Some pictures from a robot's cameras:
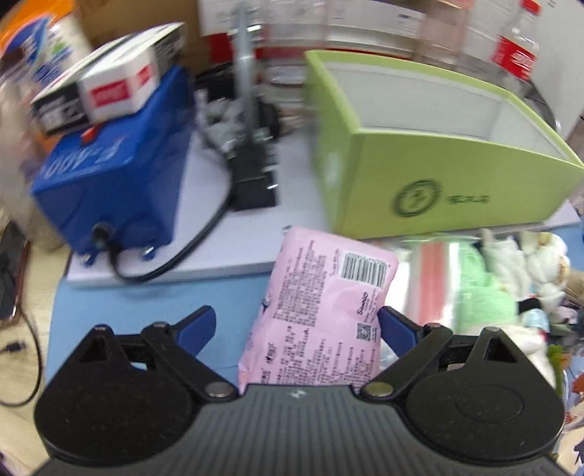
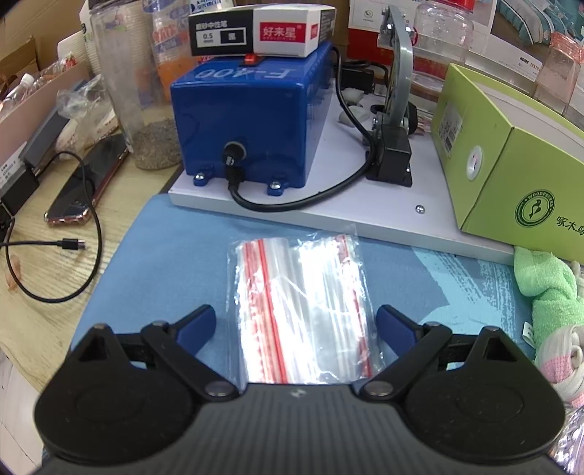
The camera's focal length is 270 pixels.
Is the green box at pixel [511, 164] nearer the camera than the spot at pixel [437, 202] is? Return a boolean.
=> true
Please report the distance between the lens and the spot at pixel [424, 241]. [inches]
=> 7.0 in
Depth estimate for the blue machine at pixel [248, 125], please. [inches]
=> 6.3 in
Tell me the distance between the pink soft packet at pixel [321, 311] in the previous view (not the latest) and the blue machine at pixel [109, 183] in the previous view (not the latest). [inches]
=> 5.7 in
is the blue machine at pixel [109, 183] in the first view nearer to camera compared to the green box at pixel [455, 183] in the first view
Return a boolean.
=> true
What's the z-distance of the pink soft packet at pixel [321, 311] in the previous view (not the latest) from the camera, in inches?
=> 5.5 in
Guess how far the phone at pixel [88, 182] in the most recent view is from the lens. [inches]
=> 8.8 in
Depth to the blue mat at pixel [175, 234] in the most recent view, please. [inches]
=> 7.3 in
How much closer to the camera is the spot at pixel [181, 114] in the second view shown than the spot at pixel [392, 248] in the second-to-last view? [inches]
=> 1.4 in
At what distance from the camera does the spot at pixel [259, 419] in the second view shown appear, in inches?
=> 1.9 in
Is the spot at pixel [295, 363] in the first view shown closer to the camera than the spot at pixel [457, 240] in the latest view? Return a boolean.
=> true
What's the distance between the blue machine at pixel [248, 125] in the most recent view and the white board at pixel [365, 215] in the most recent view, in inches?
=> 3.9 in
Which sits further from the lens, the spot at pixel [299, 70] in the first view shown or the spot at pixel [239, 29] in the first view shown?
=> the spot at pixel [299, 70] in the first view shown
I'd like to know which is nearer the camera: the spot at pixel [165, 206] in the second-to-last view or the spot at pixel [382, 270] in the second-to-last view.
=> the spot at pixel [382, 270] in the second-to-last view
